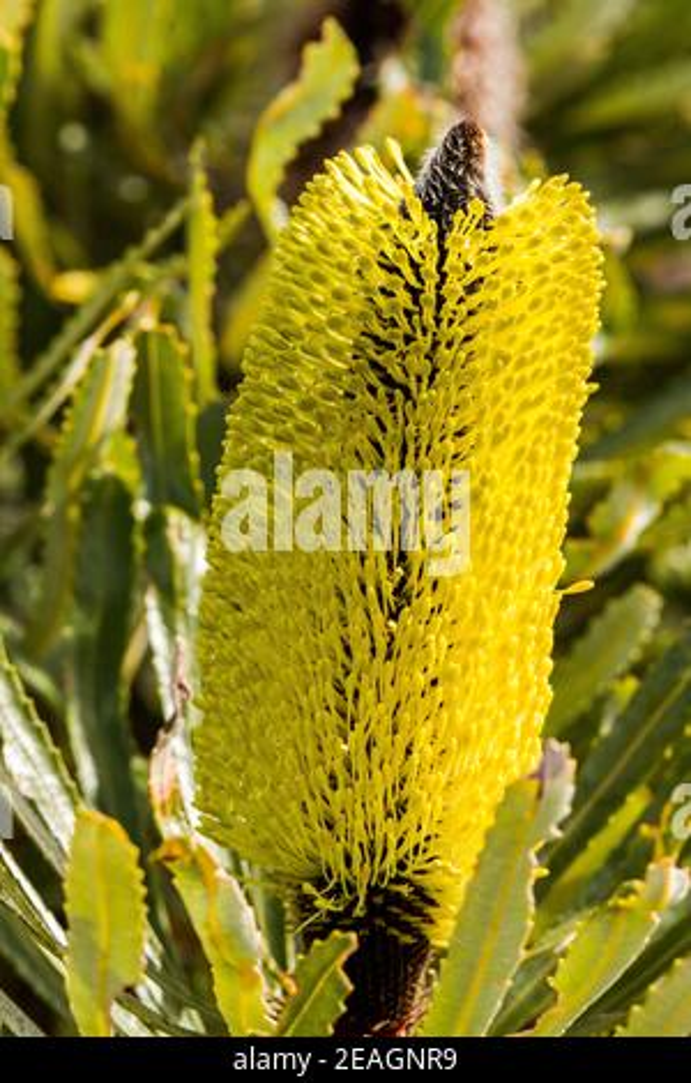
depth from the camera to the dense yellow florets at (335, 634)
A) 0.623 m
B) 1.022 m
A) 0.623 m
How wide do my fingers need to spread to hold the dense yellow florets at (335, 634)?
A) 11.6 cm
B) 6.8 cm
B) 6.8 cm
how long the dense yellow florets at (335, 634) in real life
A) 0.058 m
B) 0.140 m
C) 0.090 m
B) 0.140 m
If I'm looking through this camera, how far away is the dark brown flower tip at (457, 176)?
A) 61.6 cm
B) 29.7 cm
A) 61.6 cm
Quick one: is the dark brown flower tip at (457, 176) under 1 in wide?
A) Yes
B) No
A) Yes
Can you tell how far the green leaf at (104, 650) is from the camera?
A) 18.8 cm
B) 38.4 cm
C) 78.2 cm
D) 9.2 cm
C) 78.2 cm
